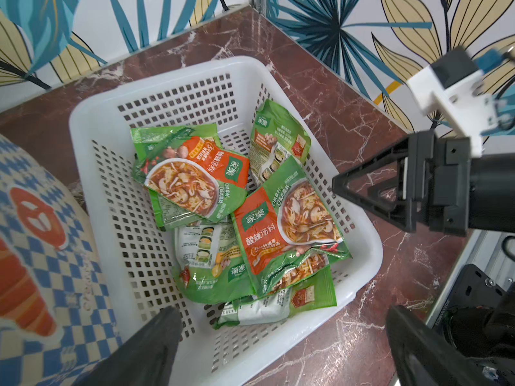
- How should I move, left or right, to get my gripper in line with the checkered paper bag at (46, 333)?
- That's left.
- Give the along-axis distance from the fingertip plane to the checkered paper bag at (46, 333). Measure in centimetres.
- It's 1.4 cm.
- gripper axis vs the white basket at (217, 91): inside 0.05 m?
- no
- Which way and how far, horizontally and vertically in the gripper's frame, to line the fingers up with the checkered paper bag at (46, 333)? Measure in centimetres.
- Move 13.5 cm left and 3.4 cm down.
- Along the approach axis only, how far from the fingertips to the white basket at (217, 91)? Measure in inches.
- Approx. 12.7 in.
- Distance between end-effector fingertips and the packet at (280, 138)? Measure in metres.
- About 0.261 m straight-line.
